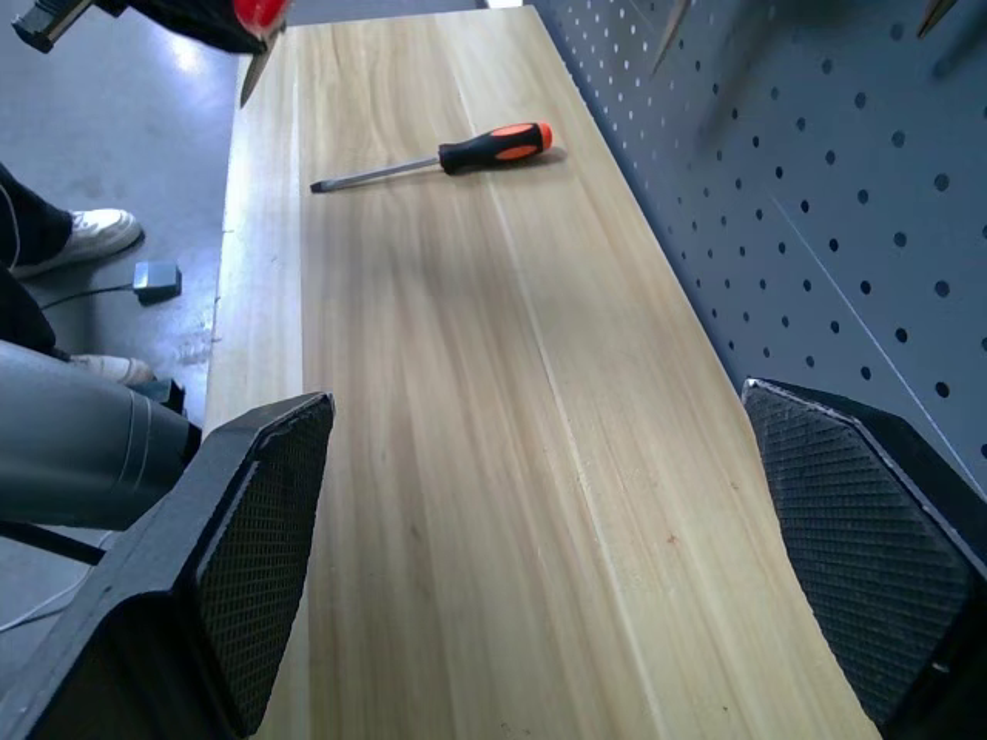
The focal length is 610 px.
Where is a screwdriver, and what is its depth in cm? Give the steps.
Location: (518, 142)
Edge pixels: (312, 183), (551, 136)
Apparent size = √((551 − 312)² + (183 − 136)²) = 244 px
Physical size ≈ 17.8 cm
Depth = focal length × physical size ÷ apparent size = 610 × 17.8 ÷ 244 = 44.5 cm
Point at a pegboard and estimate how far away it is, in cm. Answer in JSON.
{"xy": [799, 150], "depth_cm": 26.1}
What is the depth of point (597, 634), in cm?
25.8
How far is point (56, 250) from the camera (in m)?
1.281
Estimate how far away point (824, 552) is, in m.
0.081
